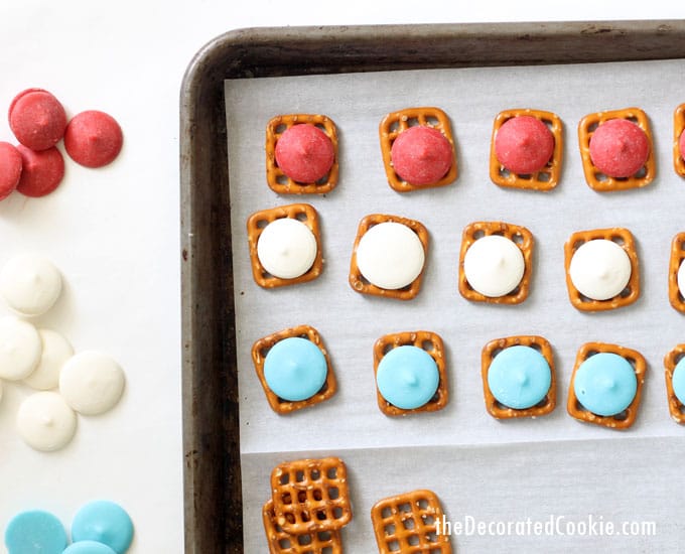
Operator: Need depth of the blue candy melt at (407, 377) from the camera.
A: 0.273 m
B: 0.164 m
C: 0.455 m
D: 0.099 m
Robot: C: 0.455 m
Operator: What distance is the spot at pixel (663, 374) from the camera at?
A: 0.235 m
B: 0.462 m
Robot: B: 0.462 m
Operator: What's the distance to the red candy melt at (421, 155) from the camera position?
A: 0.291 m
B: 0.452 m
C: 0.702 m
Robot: B: 0.452 m
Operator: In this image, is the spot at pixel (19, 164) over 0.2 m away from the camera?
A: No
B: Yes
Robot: B: Yes
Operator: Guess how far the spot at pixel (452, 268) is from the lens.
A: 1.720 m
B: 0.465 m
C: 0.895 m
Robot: B: 0.465 m
